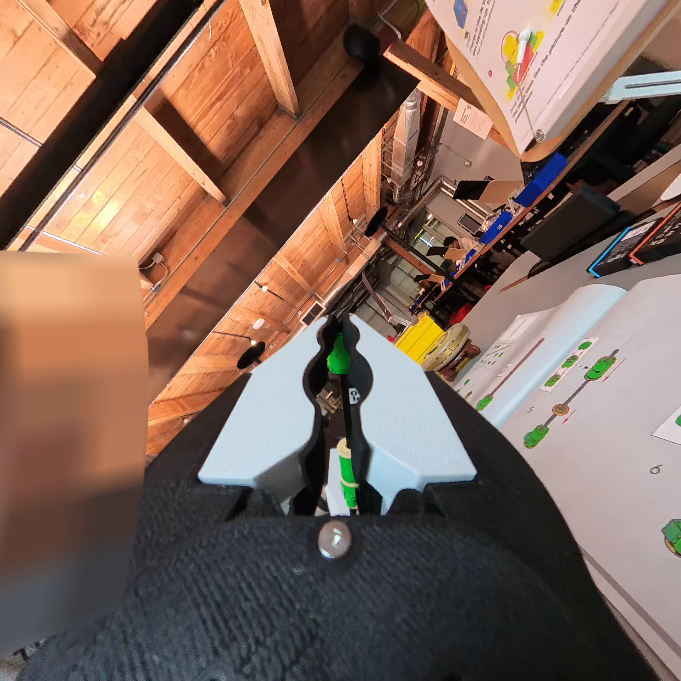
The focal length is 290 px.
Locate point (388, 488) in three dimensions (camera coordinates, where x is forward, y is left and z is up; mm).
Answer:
(70, -12, -36)

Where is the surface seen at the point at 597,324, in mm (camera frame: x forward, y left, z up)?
(223, -200, 12)

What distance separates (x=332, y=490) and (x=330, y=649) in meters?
0.214

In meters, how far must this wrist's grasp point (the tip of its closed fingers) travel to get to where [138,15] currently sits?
3.055

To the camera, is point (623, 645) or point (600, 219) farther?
point (600, 219)

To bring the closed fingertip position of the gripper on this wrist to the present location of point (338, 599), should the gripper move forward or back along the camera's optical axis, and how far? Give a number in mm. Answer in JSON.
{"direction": "back", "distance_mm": 110}

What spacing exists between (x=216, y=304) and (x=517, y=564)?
349.9 cm

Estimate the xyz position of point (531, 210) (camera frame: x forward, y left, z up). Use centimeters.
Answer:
(211.7, -141.8, 96.3)

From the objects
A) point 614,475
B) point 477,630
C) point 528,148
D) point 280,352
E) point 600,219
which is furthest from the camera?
point 600,219

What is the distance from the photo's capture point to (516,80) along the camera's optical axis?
315mm

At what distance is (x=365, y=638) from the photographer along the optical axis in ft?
0.131

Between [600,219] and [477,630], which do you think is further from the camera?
[600,219]

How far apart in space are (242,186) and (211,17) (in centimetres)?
147.1

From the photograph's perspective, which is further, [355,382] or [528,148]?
[528,148]

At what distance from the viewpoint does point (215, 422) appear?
77 millimetres

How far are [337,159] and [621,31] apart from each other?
3410 millimetres

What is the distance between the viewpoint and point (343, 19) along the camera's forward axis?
3.076 metres

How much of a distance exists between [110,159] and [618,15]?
124.37 inches

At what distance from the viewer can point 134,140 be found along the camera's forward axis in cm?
232.9

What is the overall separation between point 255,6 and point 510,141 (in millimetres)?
3051

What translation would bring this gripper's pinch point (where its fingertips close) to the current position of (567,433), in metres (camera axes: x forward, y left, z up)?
(0.019, -0.138, -0.069)

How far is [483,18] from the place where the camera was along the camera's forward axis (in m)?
0.314

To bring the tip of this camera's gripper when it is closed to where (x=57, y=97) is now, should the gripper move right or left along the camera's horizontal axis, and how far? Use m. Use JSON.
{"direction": "left", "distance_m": 1.830}

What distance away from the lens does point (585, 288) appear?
253mm

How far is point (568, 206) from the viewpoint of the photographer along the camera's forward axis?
0.404m

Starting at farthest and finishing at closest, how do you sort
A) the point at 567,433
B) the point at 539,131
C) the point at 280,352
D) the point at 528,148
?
the point at 528,148 > the point at 539,131 > the point at 567,433 > the point at 280,352

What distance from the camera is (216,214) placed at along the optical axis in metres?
3.231
